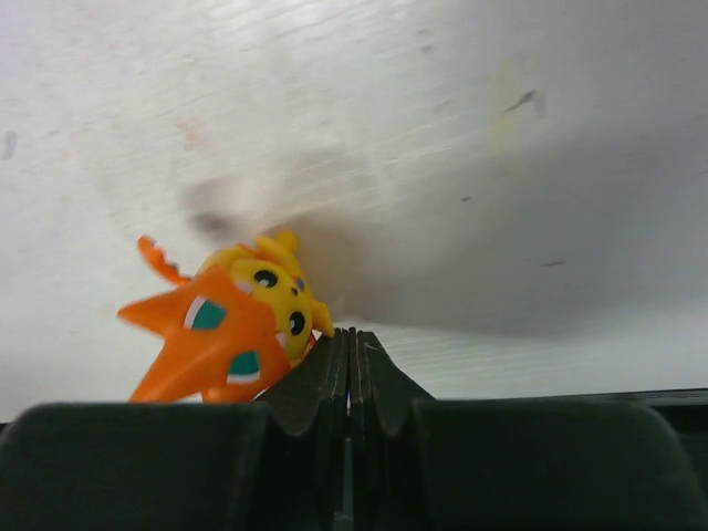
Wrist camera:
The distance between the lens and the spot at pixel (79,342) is 8.4 in.
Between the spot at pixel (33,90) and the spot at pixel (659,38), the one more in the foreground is the spot at pixel (659,38).
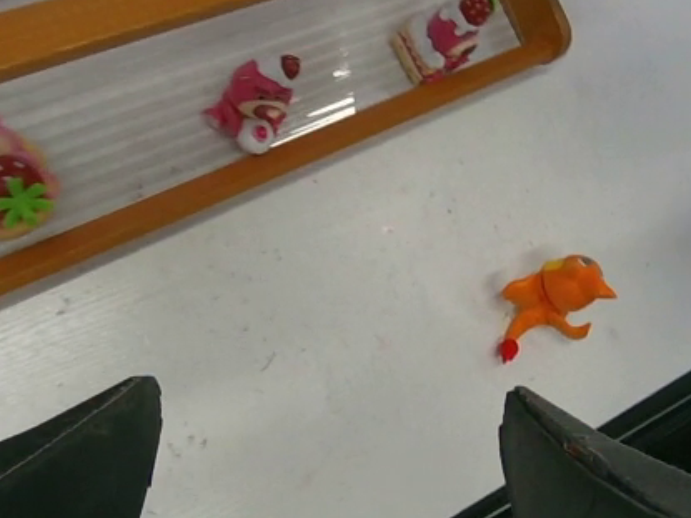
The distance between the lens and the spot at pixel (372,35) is 18.6 in.
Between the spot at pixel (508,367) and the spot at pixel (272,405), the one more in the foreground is the spot at pixel (272,405).
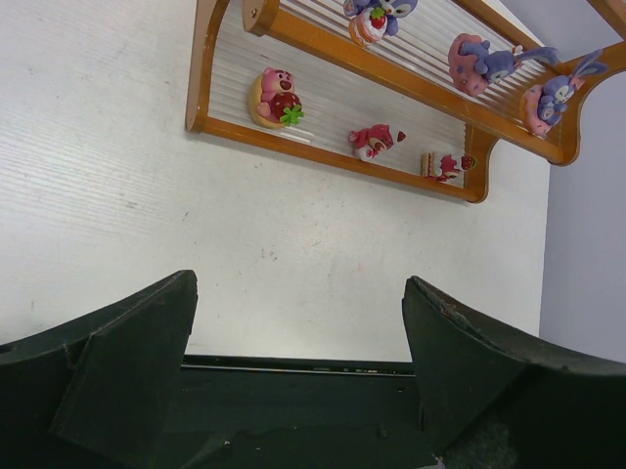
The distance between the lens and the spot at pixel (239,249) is 16.8 in.
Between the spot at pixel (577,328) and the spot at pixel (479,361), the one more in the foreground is the spot at pixel (479,361).
